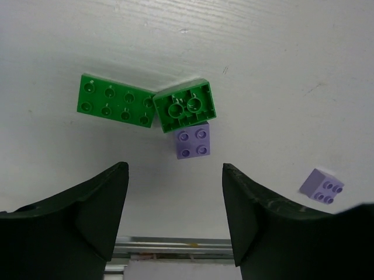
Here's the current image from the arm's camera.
To center on the lilac brick at (193, 142), the arm must translate right.
The fingertips would come level with the lilac brick at (193, 142) after a forward move of two inches.
